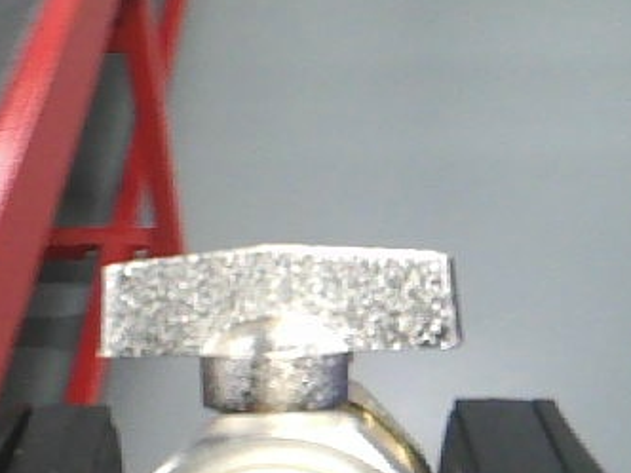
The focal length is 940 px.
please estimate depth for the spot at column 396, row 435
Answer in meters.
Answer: 0.128
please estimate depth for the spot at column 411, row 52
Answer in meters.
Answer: 2.009
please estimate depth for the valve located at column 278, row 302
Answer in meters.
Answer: 0.190
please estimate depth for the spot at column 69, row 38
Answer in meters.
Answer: 0.824
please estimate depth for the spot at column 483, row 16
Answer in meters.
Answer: 2.100
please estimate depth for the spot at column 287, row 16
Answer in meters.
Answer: 2.117
